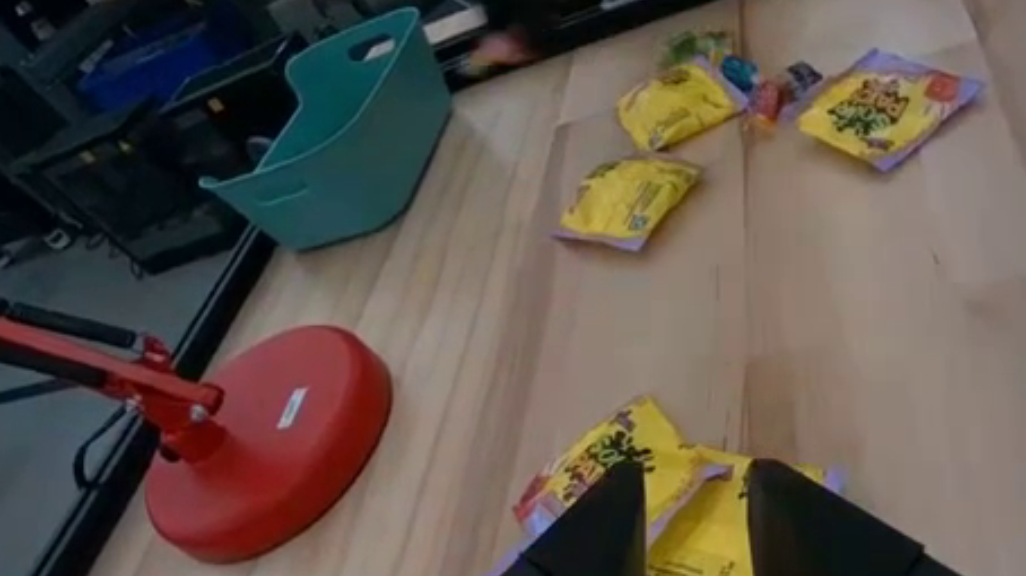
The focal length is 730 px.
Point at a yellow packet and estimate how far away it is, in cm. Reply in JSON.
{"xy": [688, 100], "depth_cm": 47.5}
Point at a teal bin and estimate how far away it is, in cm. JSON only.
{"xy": [331, 184], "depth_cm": 50.5}
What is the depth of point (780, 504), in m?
0.088
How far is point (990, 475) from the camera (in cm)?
25.7
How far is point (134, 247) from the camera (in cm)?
276.6
